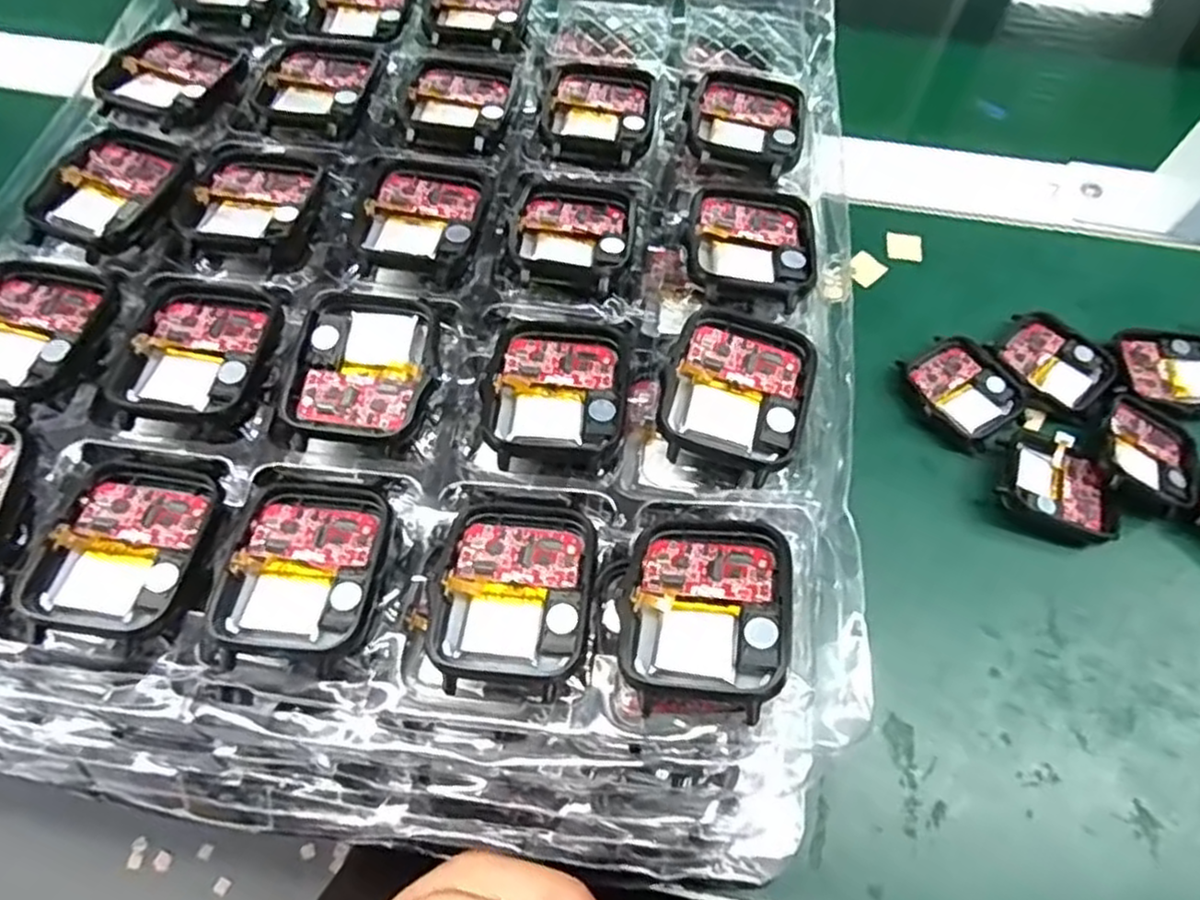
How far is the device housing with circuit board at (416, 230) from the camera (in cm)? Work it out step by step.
Opposite edges: (362, 200), (478, 233)
Actual size ≈ 3.7 cm
Size in pixels = sqrt((478 - 362)^2 + (233 - 200)^2) = 121 px
Focal length ≈ 720 px
Distance = focal length * actual size / size in pixels = 720 * 3.7 / 121 = 22.0 cm
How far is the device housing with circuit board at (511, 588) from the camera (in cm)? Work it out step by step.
Opposite edges: (546, 504), (546, 696)
Actual size ≈ 4.7 cm
Size in pixels = 696 - 504 = 192 px
Distance = focal length * actual size / size in pixels = 720 * 4.7 / 192 = 17.6 cm
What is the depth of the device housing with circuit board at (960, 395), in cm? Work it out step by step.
Opposite edges: (897, 363), (984, 449)
Actual size ≈ 5.0 cm
Size in pixels = sqrt((984 - 897)^2 + (449 - 363)^2) = 122 px
Distance = focal length * actual size / size in pixels = 720 * 5.0 / 122 = 29.5 cm
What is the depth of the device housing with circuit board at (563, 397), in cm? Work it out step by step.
Opposite edges: (554, 322), (554, 467)
Actual size ≈ 3.9 cm
Size in pixels = 467 - 322 = 145 px
Distance = focal length * actual size / size in pixels = 720 * 3.9 / 145 = 19.4 cm
